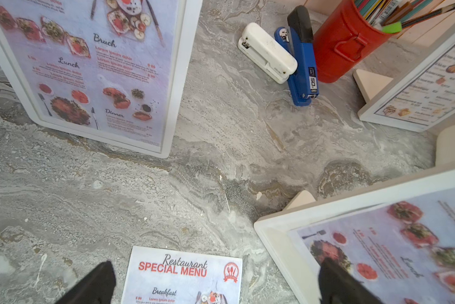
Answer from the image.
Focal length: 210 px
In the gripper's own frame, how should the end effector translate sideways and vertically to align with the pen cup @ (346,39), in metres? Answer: 0.197 to the right, 0.084 up
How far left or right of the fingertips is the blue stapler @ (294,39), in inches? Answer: 5.3 to the right
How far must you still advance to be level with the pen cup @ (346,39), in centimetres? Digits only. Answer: 28.8
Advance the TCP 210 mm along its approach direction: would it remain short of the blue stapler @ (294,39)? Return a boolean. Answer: True
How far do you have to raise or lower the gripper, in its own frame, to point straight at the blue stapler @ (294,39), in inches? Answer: 3.3 up
